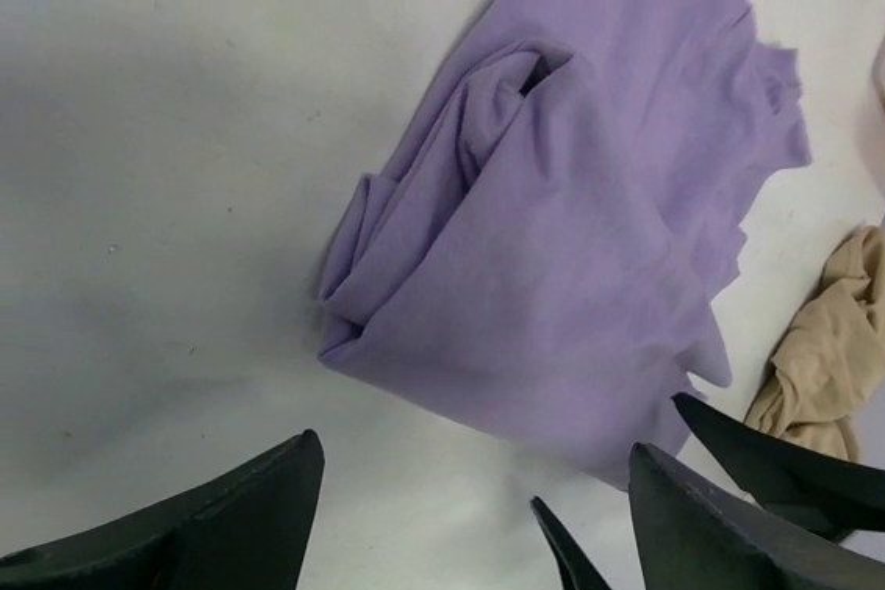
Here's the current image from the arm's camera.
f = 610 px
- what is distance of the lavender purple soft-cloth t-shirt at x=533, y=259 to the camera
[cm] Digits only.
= 18.8
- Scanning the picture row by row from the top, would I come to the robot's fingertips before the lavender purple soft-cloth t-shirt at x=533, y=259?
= no
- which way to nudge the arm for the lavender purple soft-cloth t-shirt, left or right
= right
